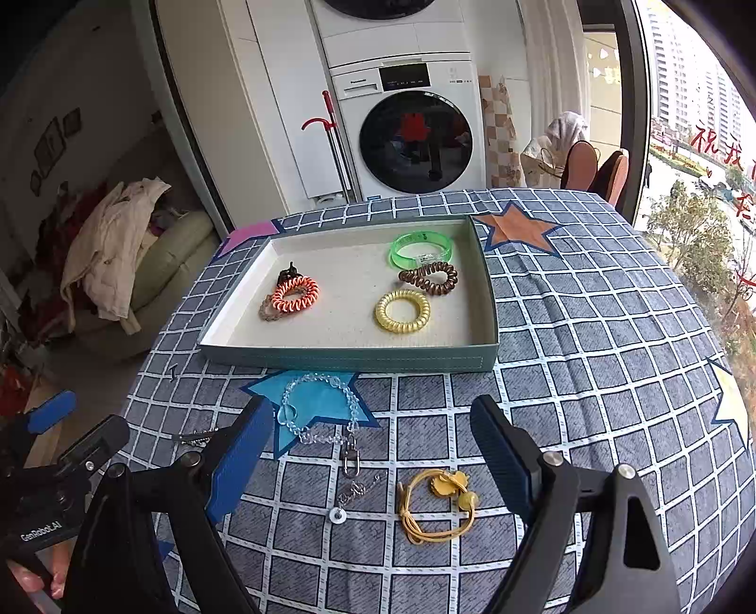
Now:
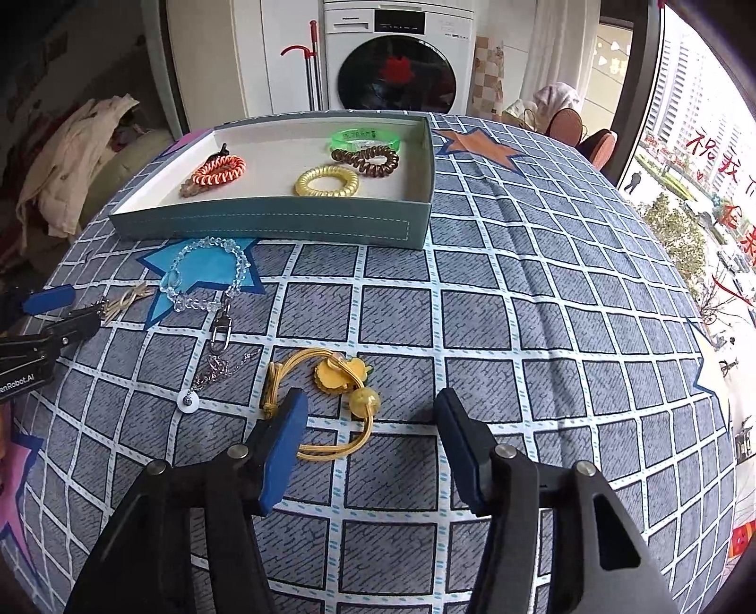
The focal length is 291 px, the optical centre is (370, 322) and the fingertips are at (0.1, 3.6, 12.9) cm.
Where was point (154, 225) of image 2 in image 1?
[252, 359]
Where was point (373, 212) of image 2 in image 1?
[455, 354]
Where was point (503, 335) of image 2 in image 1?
[555, 434]
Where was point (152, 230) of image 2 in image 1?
[249, 362]
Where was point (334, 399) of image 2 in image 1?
[446, 500]
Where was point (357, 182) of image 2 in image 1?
[429, 307]
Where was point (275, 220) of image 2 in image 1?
[373, 363]
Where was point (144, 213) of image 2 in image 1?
[240, 350]
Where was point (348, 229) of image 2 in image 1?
[435, 365]
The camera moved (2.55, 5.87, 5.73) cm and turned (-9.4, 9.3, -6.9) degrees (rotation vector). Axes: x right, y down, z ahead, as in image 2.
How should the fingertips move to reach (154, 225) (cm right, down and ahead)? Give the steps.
In image 1: (252, 359)
Lens distortion: too large to triangulate
Estimated depth ≈ 18.4 cm
Right of the camera ≈ -18.0 cm
Down from the camera ≈ -8.1 cm
Offset = (right, down, depth) - fingertips = (-18.0, -8.1, 18.4) - (0.1, 3.6, 12.9) = (-18.1, -11.7, 5.5) cm
Is that point where the fingertips would close? no
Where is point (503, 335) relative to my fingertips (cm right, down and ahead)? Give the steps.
In image 1: (555, 434)
Lens distortion: too large to triangulate
Estimated depth ≈ 14.5 cm
Right of the camera ≈ 7.2 cm
Down from the camera ≈ 0.7 cm
Offset = (right, down, depth) - fingertips = (7.2, 0.7, 14.5) - (0.1, 3.6, 12.9) = (7.1, -2.9, 1.6) cm
Is that point where the fingertips would close? no
